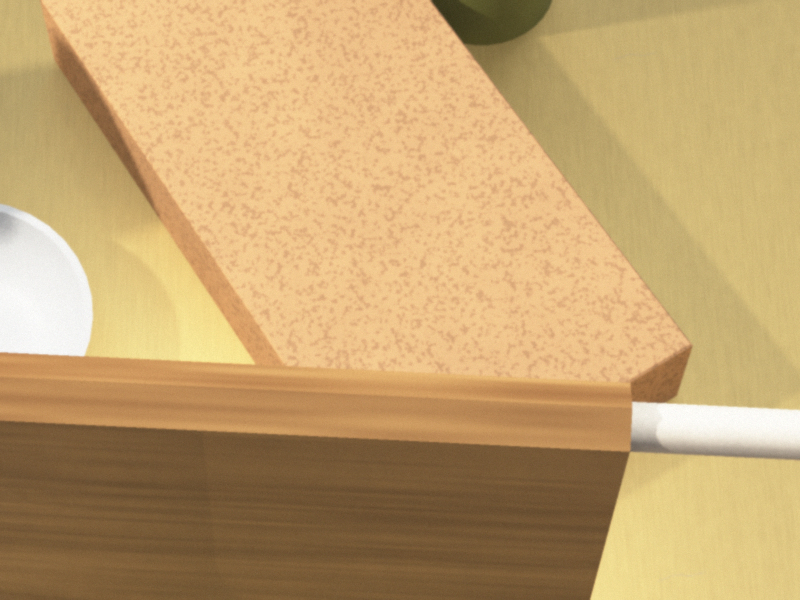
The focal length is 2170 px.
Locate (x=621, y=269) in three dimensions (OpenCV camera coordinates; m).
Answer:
(0.077, -0.011, 0.753)

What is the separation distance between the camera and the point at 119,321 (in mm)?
790

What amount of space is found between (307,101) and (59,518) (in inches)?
15.89

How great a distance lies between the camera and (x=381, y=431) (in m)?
0.356

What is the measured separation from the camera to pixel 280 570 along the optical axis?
0.412 m

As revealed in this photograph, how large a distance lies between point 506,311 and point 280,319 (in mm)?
78

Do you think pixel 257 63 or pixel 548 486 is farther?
pixel 257 63

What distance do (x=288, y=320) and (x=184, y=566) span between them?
33.3 centimetres

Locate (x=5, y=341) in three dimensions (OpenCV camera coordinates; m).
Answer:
(-0.142, 0.015, 0.782)

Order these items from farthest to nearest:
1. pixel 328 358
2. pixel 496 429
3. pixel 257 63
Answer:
pixel 257 63, pixel 328 358, pixel 496 429

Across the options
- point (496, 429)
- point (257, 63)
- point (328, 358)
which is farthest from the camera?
point (257, 63)

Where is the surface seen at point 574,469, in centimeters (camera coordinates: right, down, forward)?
(2.9, 2.8, 36.3)

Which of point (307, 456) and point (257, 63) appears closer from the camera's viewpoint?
point (307, 456)

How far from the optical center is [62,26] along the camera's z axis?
79.4 cm

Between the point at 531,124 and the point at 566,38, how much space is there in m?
0.042

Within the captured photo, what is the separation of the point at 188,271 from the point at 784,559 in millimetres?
239

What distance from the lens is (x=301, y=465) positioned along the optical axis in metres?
0.367

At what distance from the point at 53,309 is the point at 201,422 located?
43.4 centimetres

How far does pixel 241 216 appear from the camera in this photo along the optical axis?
0.760 metres

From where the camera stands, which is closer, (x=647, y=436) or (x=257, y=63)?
(x=647, y=436)

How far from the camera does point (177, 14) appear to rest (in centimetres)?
79.7

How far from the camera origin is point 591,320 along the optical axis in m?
0.744

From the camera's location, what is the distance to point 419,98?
0.782m
